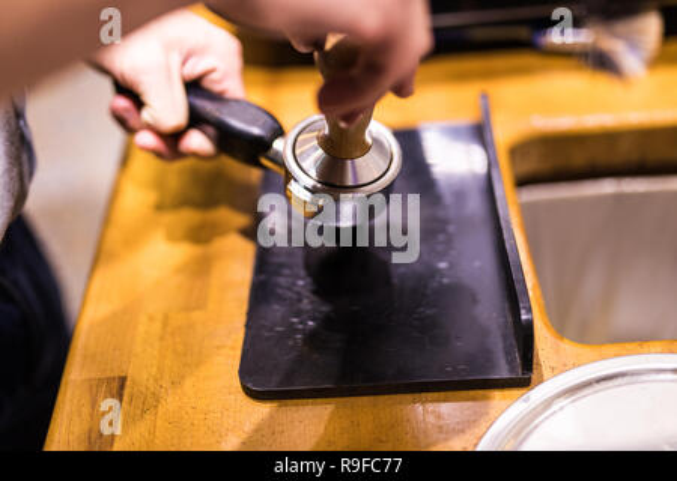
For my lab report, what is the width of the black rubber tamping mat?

Around 0.162 metres.

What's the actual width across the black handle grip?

Around 0.031 metres.

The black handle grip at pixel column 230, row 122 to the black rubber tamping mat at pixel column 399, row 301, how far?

Around 0.142 metres.

